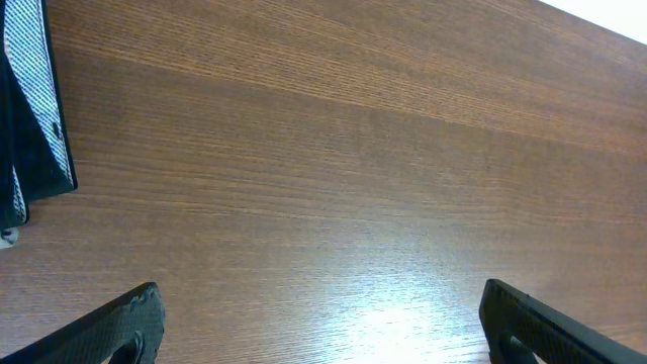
Prompt: Tell me the distance from the camera to the point at (483,257). No need to be exact. Use a full sentence.
Response: From the look of it, the point at (483,257) is 367 millimetres from the camera.

Prompt: ok so the point at (374,144) and the point at (37,185), which one is further away from the camera in this shot
Use a full sentence.
Response: Between the point at (37,185) and the point at (374,144), the one that lies farther from the camera is the point at (374,144).

Prompt: Which one is farther, camera-wise: the point at (188,301) or the point at (480,158)? Use a full sentence.
Response: Between the point at (188,301) and the point at (480,158), the more distant from the lens is the point at (480,158).

Prompt: For the log: distance between the point at (37,185) and the point at (480,158)? No need to be exact. Use a full sentence.
Response: The distance separating the point at (37,185) and the point at (480,158) is roughly 377 millimetres.

Prompt: Need to know the nearer one: the point at (586,320) or the point at (373,234). Use a full sentence.
Response: Between the point at (586,320) and the point at (373,234), the one that comes first in depth is the point at (373,234).

Prompt: Please give distance of the point at (188,301) from the point at (373,234). No need to be exact. Reply in plain English.
Response: Straight-line distance, the point at (188,301) to the point at (373,234): 170 millimetres.

